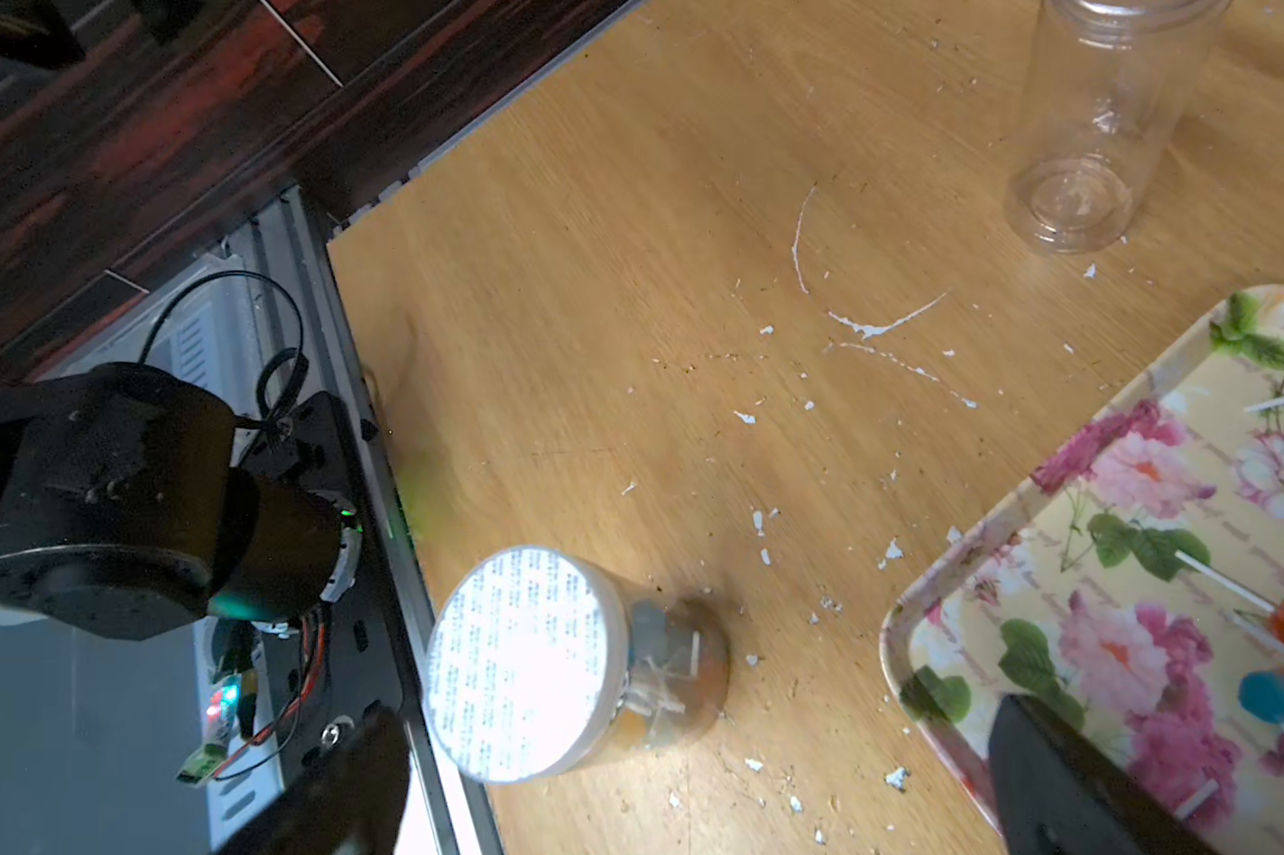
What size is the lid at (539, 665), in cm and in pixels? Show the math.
True size ≈ 5.5 cm
Opposite edges: (428, 661), (626, 669)
Apparent size = √((626 − 428)² + (669 − 661)²) = 198 px
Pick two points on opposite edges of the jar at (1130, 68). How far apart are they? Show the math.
True size ≈ 5.6 cm
Opposite edges: (1034, 35), (1191, 89)
Apparent size = √((1191 − 1034)² + (89 − 35)²) = 166 px
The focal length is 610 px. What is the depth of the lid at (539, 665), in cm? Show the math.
Distance from the camera = focal length × true size / apparent size = 610 × 5.5 / 198 = 16.9 cm
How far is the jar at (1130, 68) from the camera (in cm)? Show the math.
Distance from the camera = focal length × true size / apparent size = 610 × 5.6 / 166 = 20.6 cm
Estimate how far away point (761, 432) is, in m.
0.290
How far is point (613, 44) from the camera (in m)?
0.444
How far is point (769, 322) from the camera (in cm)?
31.3
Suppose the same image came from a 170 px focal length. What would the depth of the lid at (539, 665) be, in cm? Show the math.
Distance from the camera = focal length × true size / apparent size = 170 × 5.5 / 198 = 4.7 cm
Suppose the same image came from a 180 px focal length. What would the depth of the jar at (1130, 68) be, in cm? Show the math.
Distance from the camera = focal length × true size / apparent size = 180 × 5.6 / 166 = 6.1 cm
